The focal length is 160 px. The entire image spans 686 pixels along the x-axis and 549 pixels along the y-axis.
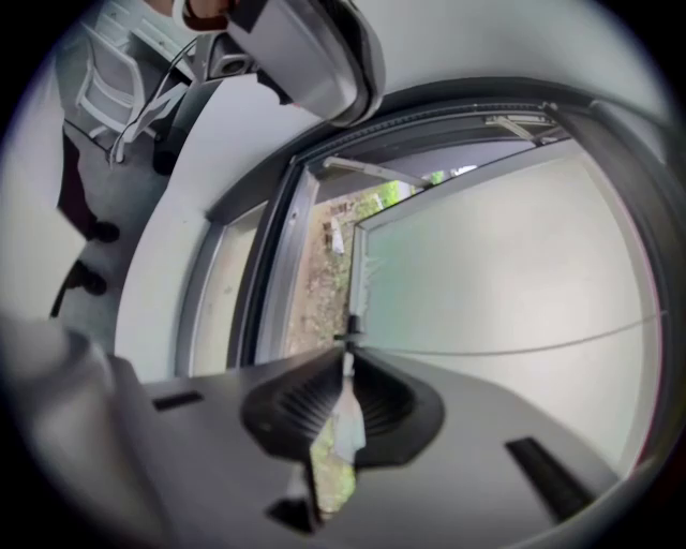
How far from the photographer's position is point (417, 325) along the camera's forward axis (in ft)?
1.204

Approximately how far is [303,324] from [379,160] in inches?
59.32

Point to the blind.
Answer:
(515, 279)

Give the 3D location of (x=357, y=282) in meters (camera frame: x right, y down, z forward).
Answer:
(0.037, 0.040, 0.535)

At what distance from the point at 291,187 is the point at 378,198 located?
1.852 meters

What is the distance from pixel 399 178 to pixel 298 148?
0.929 ft

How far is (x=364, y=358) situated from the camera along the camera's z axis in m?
0.099

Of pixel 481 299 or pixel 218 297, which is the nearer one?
pixel 481 299

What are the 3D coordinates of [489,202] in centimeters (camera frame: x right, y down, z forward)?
(35.1, -16.8, 30.3)

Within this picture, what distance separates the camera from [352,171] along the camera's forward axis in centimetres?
42.7

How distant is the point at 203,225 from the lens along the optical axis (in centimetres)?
68.0

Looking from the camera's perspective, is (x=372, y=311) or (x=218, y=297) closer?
(x=372, y=311)

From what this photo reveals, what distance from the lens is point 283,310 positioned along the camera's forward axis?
1.110 feet

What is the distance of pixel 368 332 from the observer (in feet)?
1.524

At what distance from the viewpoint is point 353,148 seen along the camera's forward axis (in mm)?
329

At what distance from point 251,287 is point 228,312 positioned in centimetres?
70.4

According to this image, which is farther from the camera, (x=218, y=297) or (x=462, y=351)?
(x=218, y=297)

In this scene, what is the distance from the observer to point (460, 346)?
0.280 meters
